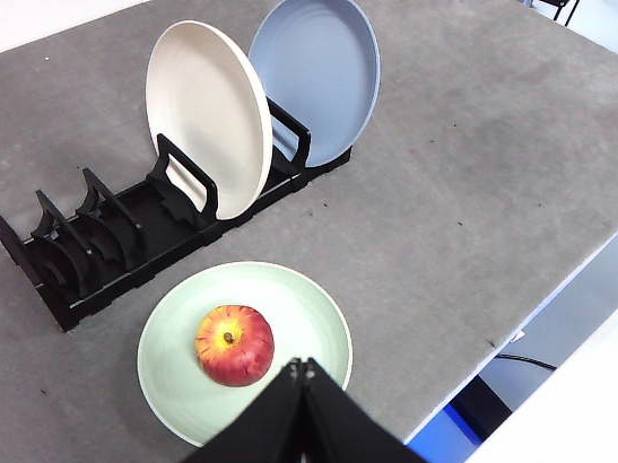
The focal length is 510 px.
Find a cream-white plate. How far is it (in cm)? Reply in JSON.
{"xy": [208, 119], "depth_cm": 56.5}
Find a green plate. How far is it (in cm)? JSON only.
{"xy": [294, 321], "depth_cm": 52.9}
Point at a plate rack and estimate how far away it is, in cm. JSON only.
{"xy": [103, 236], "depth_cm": 55.7}
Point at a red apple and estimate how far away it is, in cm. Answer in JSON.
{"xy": [234, 342], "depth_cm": 45.3}
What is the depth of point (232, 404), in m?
0.476
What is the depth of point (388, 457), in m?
0.083
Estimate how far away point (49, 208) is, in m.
0.509
